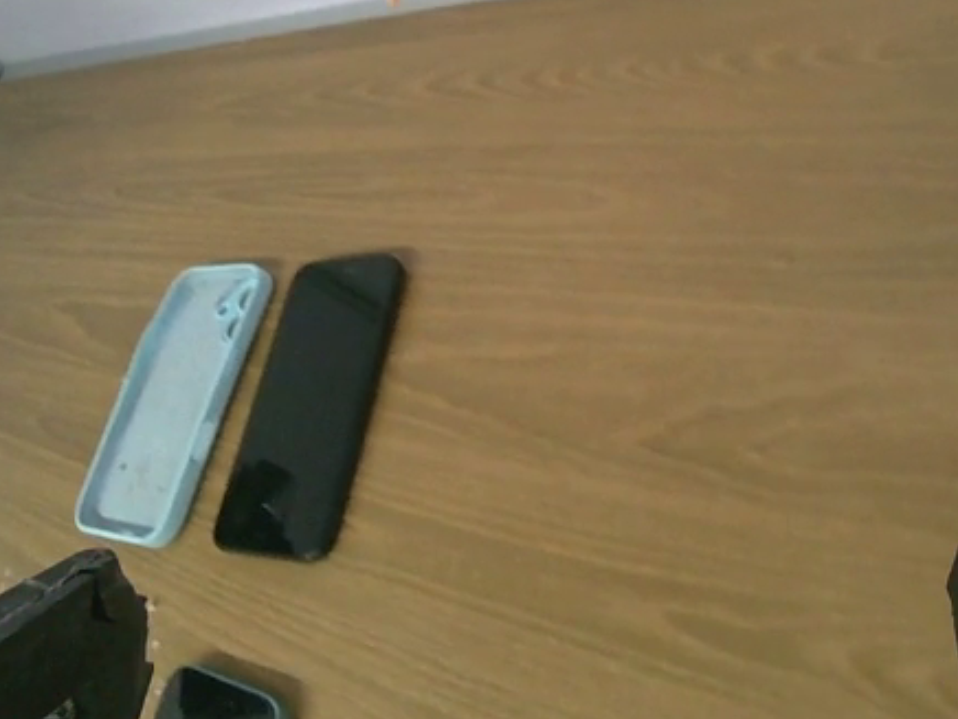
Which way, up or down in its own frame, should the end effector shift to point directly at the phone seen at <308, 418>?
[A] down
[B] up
A
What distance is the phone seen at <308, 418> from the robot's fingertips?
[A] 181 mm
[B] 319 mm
B
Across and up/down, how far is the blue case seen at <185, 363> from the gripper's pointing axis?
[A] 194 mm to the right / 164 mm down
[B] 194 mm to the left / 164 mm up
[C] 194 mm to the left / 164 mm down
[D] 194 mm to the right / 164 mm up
C
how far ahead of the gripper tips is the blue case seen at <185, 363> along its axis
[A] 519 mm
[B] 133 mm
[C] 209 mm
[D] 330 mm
D
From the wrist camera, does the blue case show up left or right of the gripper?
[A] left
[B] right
A
